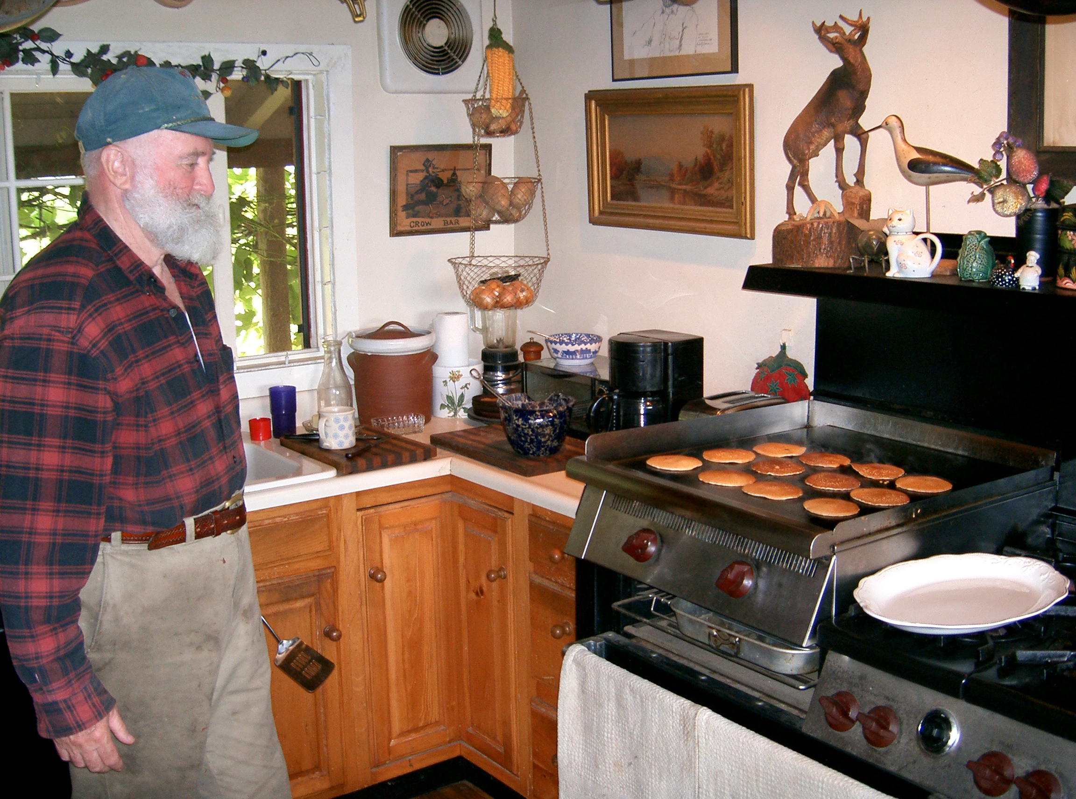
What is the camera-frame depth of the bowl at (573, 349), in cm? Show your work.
Opposite edges: (545, 341), (602, 339)
Actual size across the view ≈ 15.1 cm
Apparent size = √((602 − 545)² + (341 − 339)²) = 57 px
Focal length ≈ 1210 px
Depth = focal length × actual size ÷ apparent size = 1210 × 15.1 ÷ 57 = 320.5 cm
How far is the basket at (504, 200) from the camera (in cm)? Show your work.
Opposite edges: (459, 178), (540, 186)
Actual size across the view ≈ 21.8 cm
Apparent size = √((540 − 459)² + (186 − 178)²) = 81 px
Depth = focal length × actual size ÷ apparent size = 1210 × 21.8 ÷ 81 = 325.7 cm
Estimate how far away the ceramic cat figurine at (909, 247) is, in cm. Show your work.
Opposite edges: (910, 209), (910, 277)
Actual size across the view ≈ 13.0 cm
Apparent size = 277 − 209 = 68 px
Depth = focal length × actual size ÷ apparent size = 1210 × 13.0 ÷ 68 = 231.3 cm
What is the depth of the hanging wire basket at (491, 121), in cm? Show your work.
Opposite edges: (462, 101), (526, 101)
Actual size across the view ≈ 17.2 cm
Apparent size = 526 − 462 = 64 px
Depth = focal length × actual size ÷ apparent size = 1210 × 17.2 ÷ 64 = 325.2 cm
